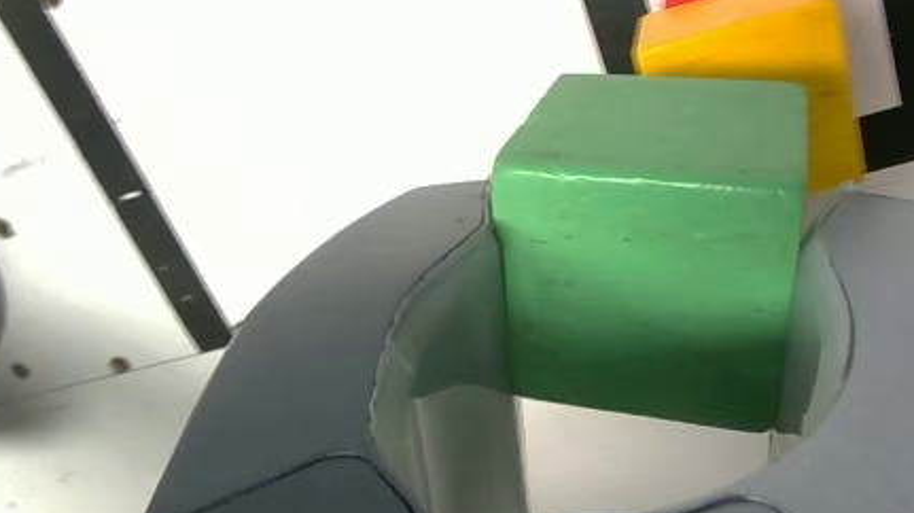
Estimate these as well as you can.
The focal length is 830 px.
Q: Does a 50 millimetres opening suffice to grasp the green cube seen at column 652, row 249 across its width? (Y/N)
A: Y
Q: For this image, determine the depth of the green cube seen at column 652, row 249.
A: approximately 103 millimetres
